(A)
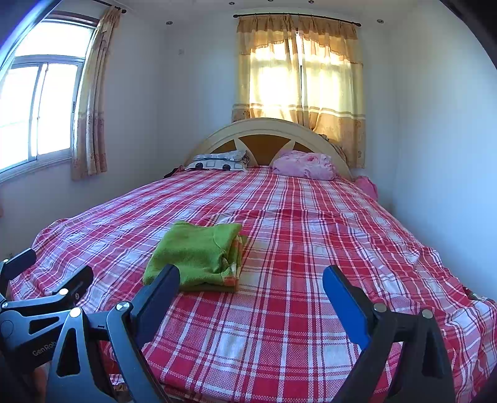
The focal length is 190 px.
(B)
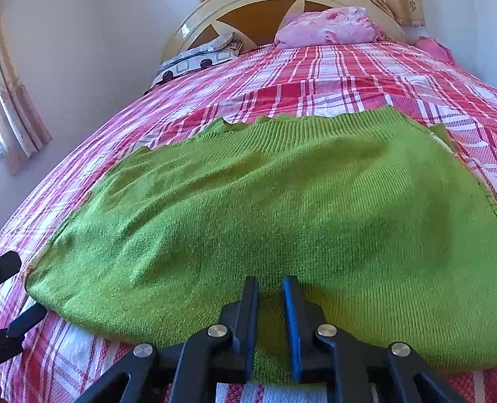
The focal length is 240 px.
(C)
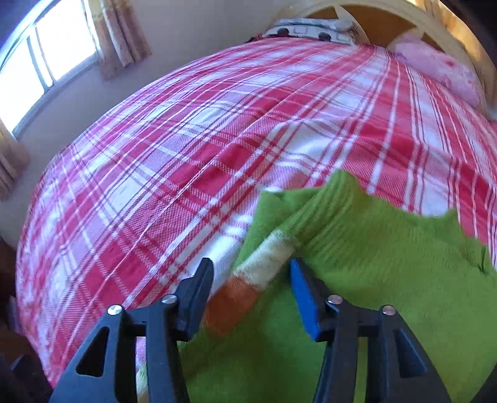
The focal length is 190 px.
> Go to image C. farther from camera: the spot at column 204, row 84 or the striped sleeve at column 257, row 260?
the spot at column 204, row 84
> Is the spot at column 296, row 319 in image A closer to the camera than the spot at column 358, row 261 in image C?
no
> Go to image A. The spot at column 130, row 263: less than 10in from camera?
no
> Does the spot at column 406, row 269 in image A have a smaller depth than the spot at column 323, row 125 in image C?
no
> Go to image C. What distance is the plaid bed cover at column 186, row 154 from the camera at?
about 8.6in
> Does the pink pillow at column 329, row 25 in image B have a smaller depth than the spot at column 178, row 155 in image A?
yes
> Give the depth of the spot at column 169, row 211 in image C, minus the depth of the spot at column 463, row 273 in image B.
3.6in
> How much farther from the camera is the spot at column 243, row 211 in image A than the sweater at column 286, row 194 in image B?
23.9in
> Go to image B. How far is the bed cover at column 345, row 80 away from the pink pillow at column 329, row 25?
about 36.5in
